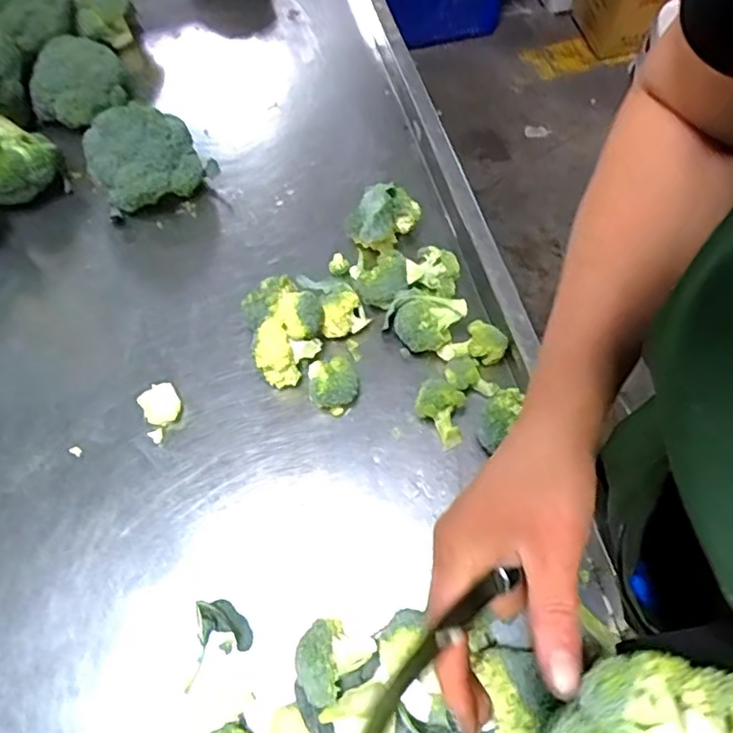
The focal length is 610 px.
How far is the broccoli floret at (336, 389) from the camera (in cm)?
57.1
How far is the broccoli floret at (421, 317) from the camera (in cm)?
59.1
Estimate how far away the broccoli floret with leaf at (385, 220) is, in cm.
64.1
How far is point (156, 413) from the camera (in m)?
0.572
